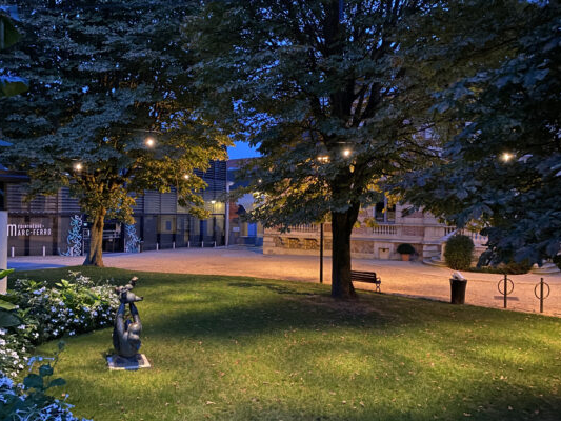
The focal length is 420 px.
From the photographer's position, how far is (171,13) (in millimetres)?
15806

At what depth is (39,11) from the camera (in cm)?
1585

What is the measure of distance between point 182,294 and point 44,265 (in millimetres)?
12250

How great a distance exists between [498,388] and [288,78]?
8.06 metres

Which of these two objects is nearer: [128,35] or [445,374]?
[445,374]

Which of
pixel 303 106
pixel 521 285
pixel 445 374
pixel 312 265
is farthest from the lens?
pixel 312 265

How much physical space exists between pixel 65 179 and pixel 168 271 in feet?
22.7

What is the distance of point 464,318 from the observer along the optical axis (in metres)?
11.4

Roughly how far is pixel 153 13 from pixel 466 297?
15.4 metres

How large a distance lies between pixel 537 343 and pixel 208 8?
37.2 feet

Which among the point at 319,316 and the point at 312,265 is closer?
the point at 319,316

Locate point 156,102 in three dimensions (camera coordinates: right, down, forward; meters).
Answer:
(-5.24, -4.55, 17.71)

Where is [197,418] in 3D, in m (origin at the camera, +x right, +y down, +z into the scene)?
(-1.03, 2.56, 5.18)

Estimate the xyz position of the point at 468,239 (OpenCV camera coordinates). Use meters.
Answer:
(11.00, 1.69, 24.74)

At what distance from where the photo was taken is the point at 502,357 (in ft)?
26.5

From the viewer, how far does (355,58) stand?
10.1 m

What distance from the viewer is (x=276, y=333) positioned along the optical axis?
9210mm

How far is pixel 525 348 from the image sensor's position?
8730mm

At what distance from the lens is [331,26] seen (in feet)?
38.7

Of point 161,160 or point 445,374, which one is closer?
point 445,374

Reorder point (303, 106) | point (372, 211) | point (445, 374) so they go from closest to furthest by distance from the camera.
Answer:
point (445, 374), point (303, 106), point (372, 211)

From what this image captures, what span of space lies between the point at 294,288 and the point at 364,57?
8.34 meters

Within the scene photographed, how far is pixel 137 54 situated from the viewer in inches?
556
